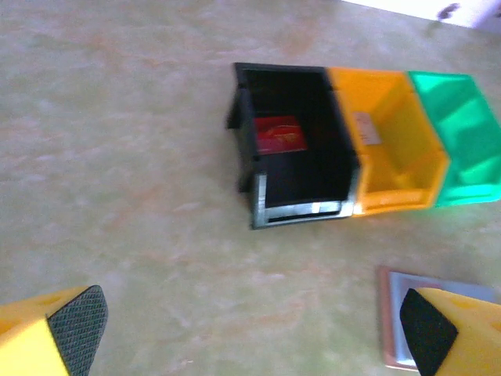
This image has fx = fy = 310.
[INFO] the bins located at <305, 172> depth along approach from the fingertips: 28.6 centimeters
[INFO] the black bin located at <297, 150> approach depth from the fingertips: 31.1 centimeters
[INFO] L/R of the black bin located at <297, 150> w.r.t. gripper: right
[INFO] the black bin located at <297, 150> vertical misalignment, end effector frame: down: 8.2 centimeters
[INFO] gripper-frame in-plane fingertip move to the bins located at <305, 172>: right: 6.4 centimeters, down: 10.3 centimeters
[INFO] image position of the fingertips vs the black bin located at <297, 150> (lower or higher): lower
